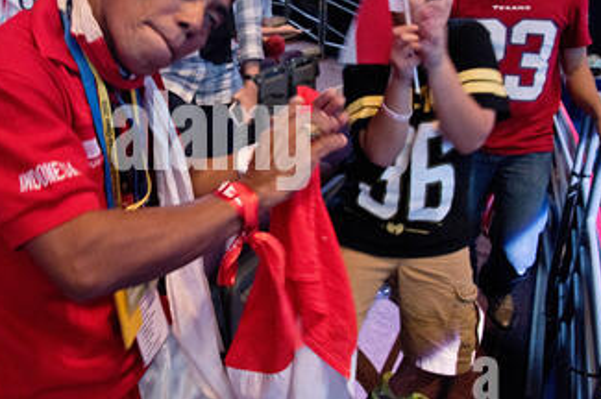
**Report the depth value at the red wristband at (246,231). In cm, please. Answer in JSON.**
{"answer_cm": 91.7}

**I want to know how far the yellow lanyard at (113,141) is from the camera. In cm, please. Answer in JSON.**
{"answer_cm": 97.3}

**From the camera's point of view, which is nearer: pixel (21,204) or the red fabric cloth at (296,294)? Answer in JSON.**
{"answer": "pixel (21,204)"}

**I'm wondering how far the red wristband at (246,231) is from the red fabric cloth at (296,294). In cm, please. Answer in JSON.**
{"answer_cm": 16.6}

